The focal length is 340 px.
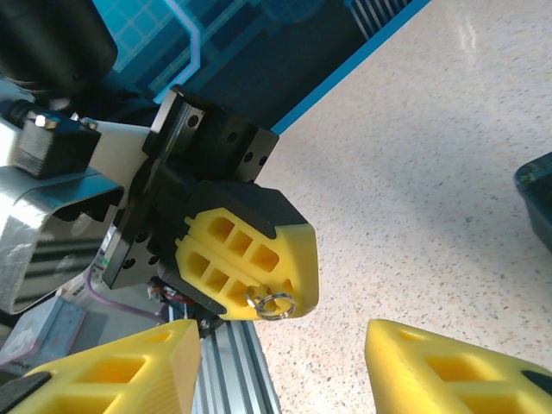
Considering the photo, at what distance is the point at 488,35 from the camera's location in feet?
1.678

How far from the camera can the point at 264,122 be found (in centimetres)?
79.8

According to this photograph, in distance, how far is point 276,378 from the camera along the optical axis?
14.96 inches

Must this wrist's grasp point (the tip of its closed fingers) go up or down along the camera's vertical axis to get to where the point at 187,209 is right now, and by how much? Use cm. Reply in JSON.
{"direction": "up", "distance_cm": 3.5}

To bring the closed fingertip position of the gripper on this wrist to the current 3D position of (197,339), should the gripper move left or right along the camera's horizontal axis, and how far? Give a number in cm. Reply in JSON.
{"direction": "left", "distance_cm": 2.3}

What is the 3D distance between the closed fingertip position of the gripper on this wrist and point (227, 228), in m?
0.064

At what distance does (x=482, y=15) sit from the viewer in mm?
552

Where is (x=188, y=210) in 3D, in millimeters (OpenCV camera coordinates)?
(-38, 0, 143)

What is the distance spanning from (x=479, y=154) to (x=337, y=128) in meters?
0.267

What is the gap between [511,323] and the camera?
0.277m

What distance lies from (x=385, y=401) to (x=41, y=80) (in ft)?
0.635

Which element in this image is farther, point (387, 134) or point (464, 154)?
point (387, 134)

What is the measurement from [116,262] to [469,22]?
0.660m

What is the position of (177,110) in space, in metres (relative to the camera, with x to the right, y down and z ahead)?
(-0.044, -0.044, 0.147)

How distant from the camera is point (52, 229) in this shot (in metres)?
0.103

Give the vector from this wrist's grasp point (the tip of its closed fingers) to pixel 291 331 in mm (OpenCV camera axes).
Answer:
(16, 111, 313)

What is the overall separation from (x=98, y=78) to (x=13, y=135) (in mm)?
93

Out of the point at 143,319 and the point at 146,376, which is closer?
the point at 146,376

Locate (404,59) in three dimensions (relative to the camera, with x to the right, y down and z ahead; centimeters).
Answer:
(23.3, -27.5, 61.3)

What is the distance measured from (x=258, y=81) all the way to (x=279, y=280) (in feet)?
2.245

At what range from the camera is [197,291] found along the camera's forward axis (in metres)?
0.149

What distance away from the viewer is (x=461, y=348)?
7.2cm

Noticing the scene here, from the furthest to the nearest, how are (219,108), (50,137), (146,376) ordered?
(219,108)
(50,137)
(146,376)

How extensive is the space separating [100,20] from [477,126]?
1.393 ft

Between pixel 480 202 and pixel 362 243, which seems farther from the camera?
pixel 362 243

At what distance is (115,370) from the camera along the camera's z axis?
0.073 meters

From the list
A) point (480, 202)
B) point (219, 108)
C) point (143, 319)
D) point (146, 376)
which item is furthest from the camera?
point (143, 319)
